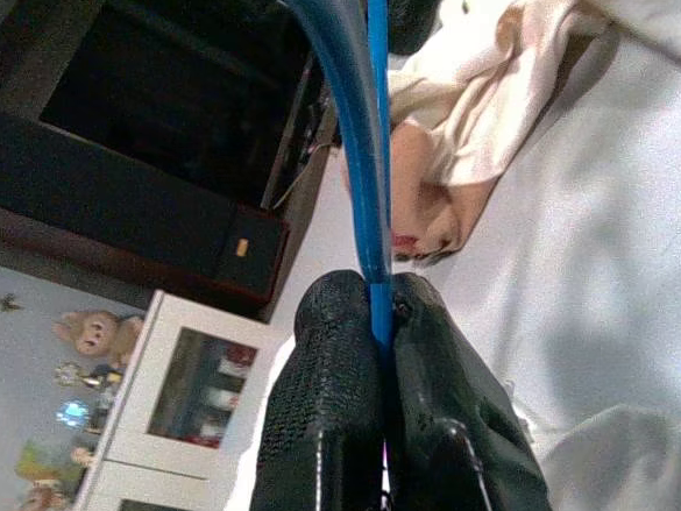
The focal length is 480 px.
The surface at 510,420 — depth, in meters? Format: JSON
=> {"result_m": 0.063}
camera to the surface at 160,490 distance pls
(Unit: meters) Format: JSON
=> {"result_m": 1.013}
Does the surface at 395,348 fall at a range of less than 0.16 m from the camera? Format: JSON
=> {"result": true}
